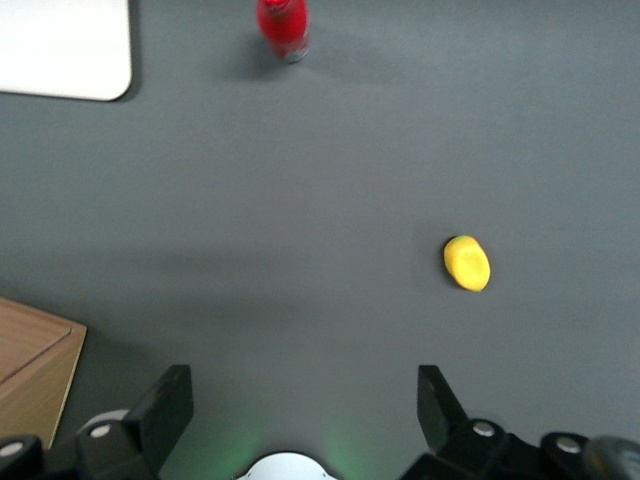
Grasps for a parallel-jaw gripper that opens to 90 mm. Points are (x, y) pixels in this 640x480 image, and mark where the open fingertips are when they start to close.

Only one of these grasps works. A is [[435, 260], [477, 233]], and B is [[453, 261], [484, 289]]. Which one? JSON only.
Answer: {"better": "A", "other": "finger_hits_object"}

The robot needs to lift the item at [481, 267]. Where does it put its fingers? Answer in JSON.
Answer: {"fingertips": [[434, 272], [490, 249]]}

